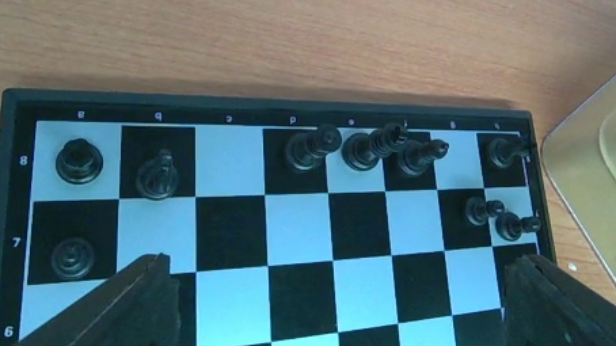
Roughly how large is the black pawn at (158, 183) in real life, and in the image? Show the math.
Physical size ≈ 1.7 cm
Edge pixels: (150, 161), (163, 198)
Size in pixels = √((163 - 150)² + (198 - 161)²) = 39 px
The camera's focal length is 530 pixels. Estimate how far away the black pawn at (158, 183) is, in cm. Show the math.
Depth = focal length × physical size / size in pixels = 530 × 1.7 / 39 = 23.1 cm
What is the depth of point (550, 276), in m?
0.083
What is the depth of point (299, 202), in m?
0.251
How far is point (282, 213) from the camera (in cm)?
24.7
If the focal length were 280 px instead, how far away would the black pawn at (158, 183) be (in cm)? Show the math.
Depth = focal length × physical size / size in pixels = 280 × 1.7 / 39 = 12.2 cm
